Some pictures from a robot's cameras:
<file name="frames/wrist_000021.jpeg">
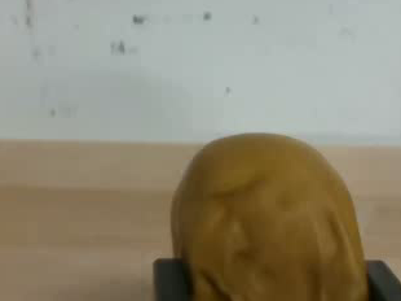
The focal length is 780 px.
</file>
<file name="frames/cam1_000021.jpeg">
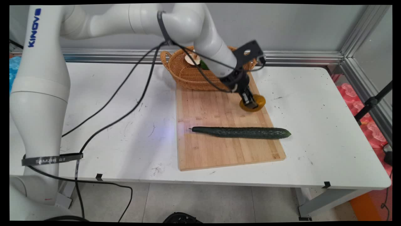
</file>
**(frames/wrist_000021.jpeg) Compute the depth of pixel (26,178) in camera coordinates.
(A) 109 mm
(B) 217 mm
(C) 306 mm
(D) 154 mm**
(C)

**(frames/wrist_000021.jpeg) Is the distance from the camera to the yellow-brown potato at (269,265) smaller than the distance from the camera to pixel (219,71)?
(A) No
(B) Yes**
(B)

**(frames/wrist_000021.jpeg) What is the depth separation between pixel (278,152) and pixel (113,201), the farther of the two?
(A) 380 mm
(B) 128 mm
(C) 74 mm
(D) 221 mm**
(B)

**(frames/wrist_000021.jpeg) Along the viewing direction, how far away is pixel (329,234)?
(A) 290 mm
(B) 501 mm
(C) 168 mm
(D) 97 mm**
(C)

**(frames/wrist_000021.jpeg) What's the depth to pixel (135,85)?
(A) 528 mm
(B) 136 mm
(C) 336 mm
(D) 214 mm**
(C)

